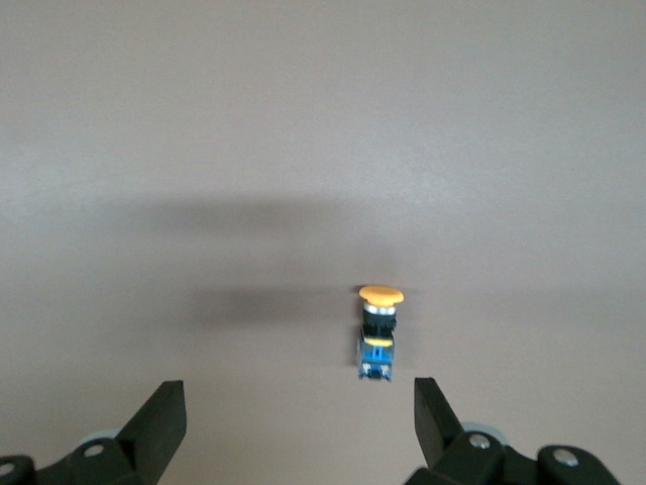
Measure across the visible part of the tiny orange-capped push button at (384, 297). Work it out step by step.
Physical span ~ 3.6 cm
Opposite edges: (361, 297), (403, 297)
Apparent span = 403 - 361 = 42 px
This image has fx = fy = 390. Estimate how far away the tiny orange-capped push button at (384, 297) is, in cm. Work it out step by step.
Distance from the camera = focal length * physical span / apparent span = 390 * 3.6 / 42 = 33.4 cm
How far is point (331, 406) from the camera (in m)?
0.380
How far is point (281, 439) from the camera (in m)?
0.386
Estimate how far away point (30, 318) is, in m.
0.376
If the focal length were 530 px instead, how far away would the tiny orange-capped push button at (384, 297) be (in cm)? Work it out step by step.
Distance from the camera = focal length * physical span / apparent span = 530 * 3.6 / 42 = 45.4 cm
